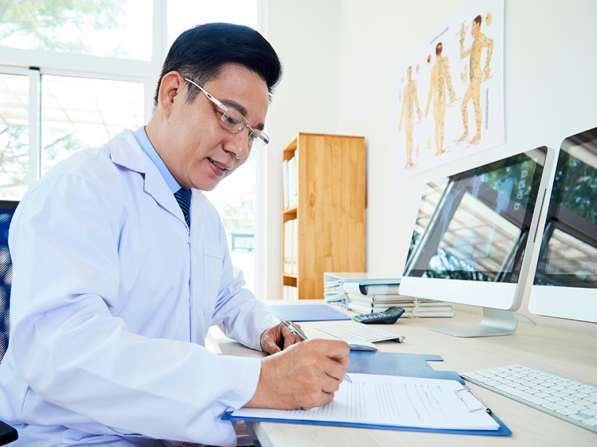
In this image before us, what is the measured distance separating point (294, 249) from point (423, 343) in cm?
171

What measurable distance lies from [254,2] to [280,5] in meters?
0.37

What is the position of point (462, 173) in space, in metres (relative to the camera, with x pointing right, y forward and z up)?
(0.50, 1.31, 0.15)

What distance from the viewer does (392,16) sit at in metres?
2.34

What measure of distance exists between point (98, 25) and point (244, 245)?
2007 millimetres

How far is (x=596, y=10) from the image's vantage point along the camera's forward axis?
118 cm

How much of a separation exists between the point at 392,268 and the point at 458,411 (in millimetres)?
1725

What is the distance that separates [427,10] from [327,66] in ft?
4.46

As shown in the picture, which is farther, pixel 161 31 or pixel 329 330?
pixel 161 31

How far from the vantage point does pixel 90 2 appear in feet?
10.3

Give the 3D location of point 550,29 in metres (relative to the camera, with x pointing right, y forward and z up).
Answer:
(0.77, 1.31, 0.59)

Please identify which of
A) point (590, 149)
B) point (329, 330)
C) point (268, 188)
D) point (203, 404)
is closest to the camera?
point (203, 404)

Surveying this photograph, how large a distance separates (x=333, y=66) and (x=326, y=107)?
0.33 metres

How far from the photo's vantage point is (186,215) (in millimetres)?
1033

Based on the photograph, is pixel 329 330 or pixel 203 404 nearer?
pixel 203 404

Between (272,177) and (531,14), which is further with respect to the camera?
(272,177)

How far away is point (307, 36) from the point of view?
10.6 feet

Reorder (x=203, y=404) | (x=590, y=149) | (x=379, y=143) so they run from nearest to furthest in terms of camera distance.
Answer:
(x=203, y=404) < (x=590, y=149) < (x=379, y=143)

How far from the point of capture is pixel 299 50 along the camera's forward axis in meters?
3.22

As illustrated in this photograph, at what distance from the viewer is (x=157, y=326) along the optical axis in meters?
0.87

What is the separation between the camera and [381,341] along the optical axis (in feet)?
3.49

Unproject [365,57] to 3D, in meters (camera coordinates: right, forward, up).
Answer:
(0.44, 2.75, 1.08)

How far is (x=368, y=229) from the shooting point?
8.65 ft
